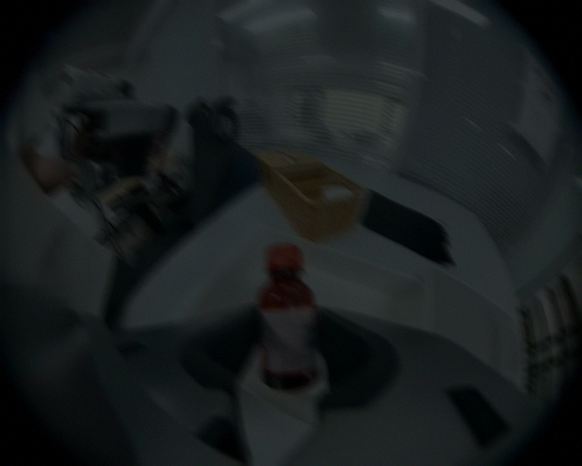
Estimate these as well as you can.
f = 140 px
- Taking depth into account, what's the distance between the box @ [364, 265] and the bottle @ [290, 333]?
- 11.2 centimetres
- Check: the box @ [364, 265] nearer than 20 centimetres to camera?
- yes
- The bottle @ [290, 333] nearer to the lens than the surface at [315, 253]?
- yes
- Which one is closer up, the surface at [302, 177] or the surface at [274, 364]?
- the surface at [274, 364]
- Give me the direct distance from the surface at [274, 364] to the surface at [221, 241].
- 23.3 centimetres
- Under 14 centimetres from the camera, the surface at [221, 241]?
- no
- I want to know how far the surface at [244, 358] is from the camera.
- 7.0 centimetres
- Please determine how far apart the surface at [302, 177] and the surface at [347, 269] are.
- 21.8 centimetres
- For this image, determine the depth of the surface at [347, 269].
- 16.6 centimetres
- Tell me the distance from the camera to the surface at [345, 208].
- 22.0 centimetres
